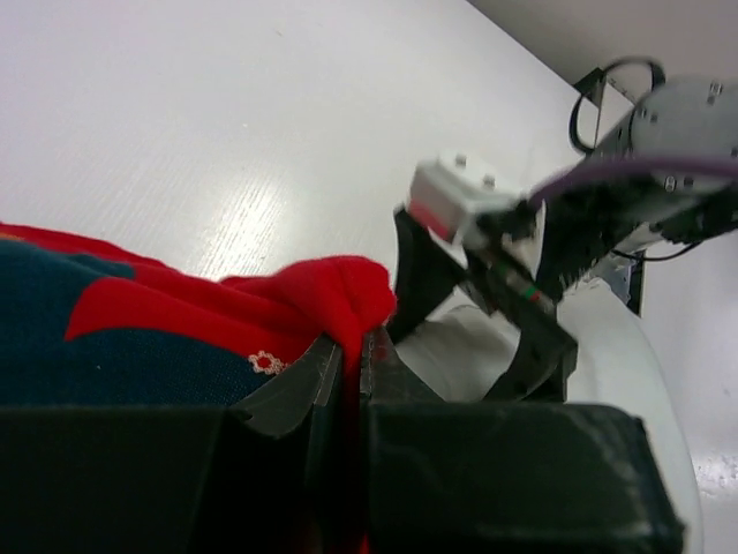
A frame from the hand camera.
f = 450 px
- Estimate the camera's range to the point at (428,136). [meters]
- around 0.555 meters
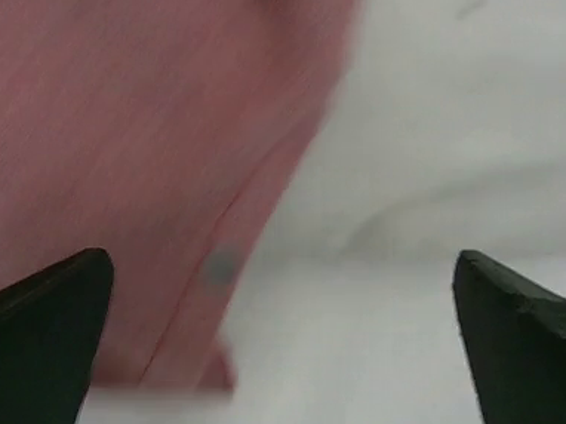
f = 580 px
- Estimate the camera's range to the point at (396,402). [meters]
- around 0.370 meters
